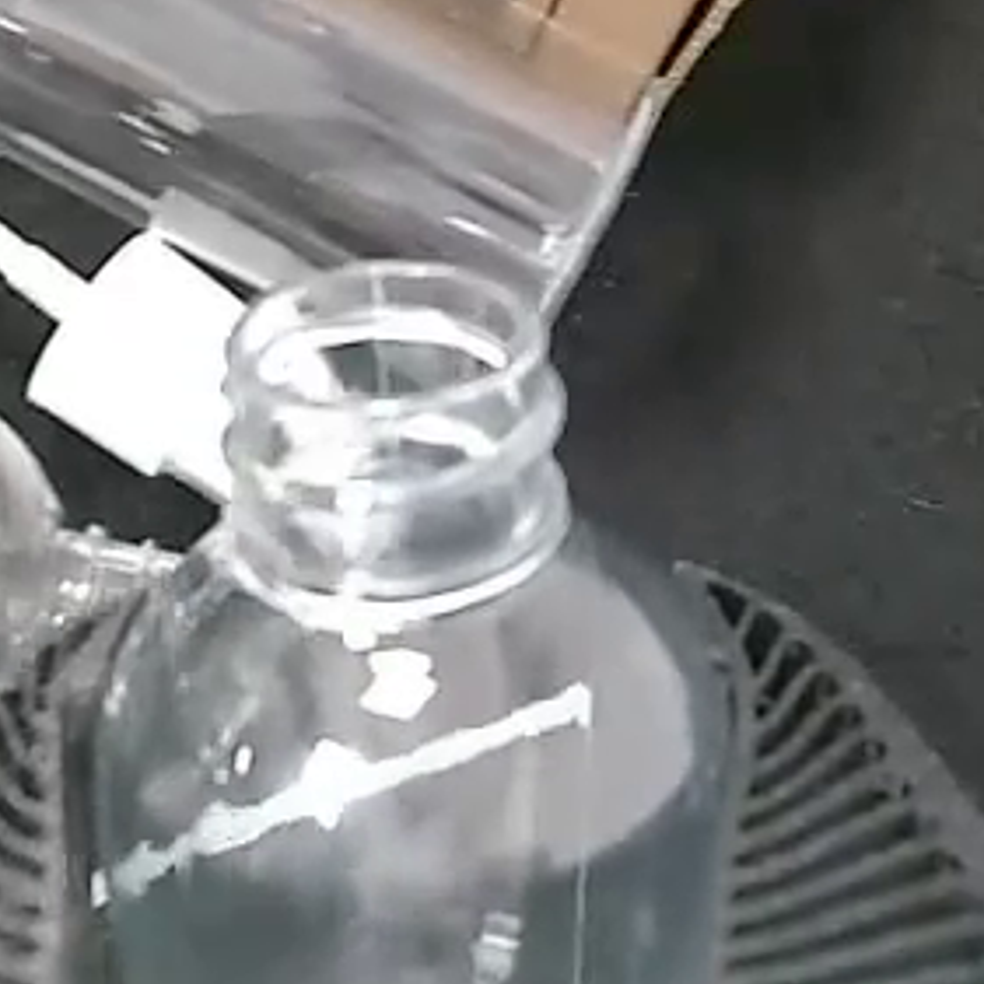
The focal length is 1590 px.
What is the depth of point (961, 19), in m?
0.223
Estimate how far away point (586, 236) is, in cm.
16.9
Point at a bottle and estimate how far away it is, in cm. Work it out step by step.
Pixel: (411, 772)
Endpoints: (92, 775), (726, 775)
Size in the image = 726 - 92 = 634 px
Actual size: about 4.4 cm
Distance from the camera = focal length * actual size / size in the image = 1590 * 4.4 / 634 = 11.0 cm
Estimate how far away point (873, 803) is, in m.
0.101
